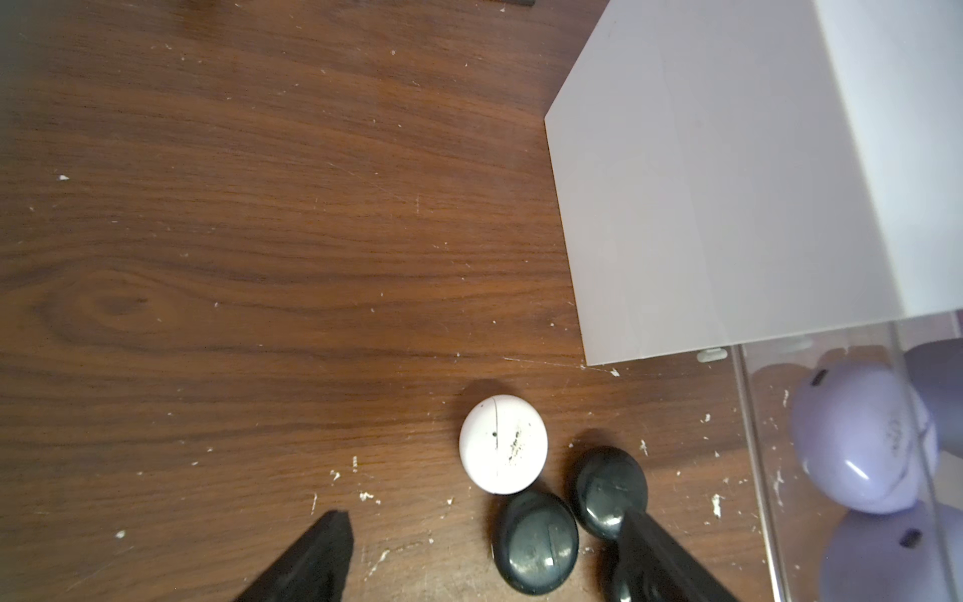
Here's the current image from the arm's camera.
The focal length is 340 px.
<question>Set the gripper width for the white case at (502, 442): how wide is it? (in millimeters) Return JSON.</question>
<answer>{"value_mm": 49}</answer>
